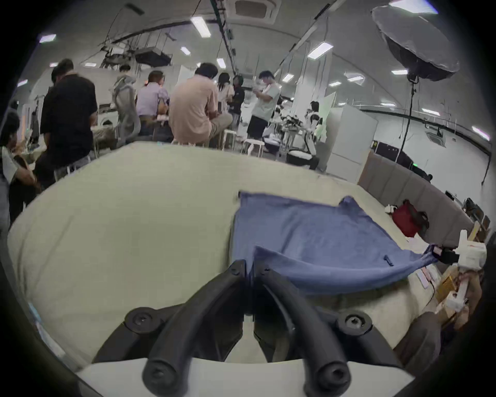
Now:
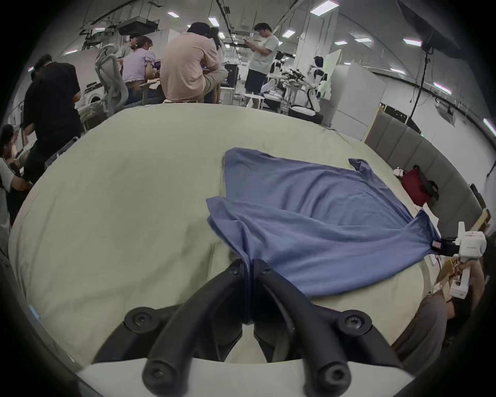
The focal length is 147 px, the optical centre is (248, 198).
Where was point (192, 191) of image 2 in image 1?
[206, 236]
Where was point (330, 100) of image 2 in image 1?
[325, 143]
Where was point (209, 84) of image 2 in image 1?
[215, 129]
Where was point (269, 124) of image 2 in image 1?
[269, 173]
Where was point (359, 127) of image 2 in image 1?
[353, 167]
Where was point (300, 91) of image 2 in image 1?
[297, 136]
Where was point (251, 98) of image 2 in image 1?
[252, 144]
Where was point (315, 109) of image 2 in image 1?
[312, 152]
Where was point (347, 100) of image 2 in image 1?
[341, 142]
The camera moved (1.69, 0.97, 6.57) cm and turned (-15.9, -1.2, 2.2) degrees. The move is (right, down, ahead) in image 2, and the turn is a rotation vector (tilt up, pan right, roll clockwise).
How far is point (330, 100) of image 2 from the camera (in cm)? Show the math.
Same point in image 1: (325, 143)
Lens distortion: too large to triangulate
Depth ≈ 251.9 cm
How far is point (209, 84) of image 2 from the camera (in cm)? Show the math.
Same point in image 1: (215, 129)
Lens distortion: too large to triangulate
Depth ≈ 101.7 cm
